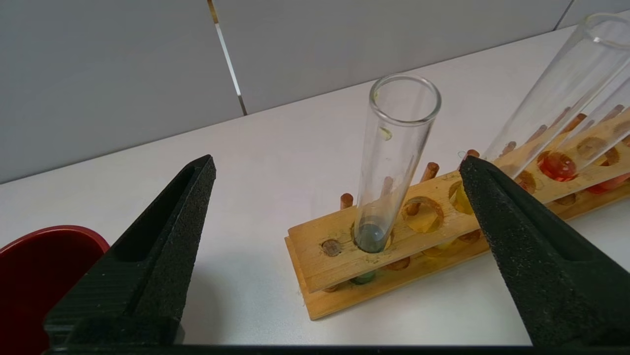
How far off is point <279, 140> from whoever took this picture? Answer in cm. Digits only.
33.1
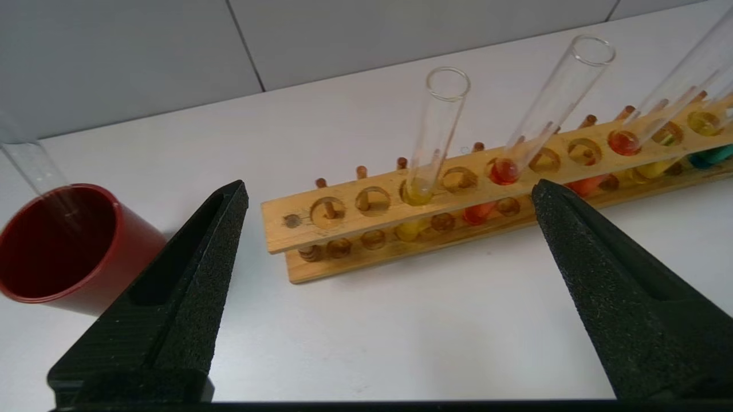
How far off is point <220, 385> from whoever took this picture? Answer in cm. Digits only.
27.7
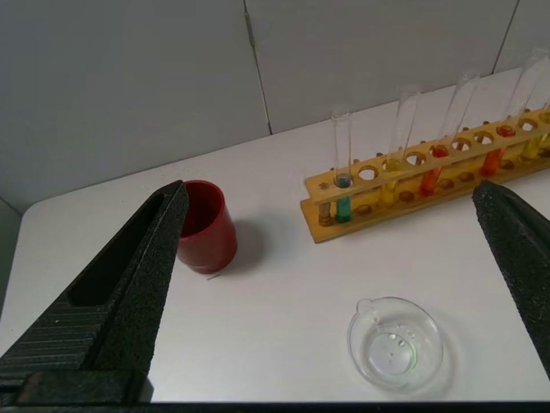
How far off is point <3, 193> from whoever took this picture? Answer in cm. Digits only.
56.7
